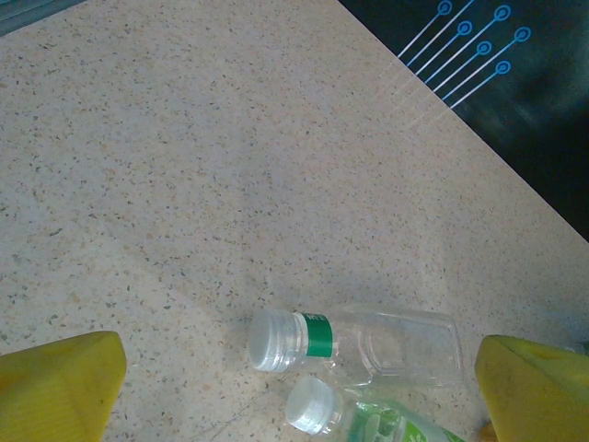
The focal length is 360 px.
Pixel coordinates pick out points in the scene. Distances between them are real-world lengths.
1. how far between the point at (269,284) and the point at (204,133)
141 mm
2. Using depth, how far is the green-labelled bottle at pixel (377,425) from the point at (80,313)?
204 mm
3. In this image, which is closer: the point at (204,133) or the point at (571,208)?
the point at (204,133)
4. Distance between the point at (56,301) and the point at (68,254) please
30 mm
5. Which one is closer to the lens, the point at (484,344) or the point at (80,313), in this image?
the point at (484,344)
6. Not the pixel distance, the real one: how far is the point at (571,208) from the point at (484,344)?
614 mm
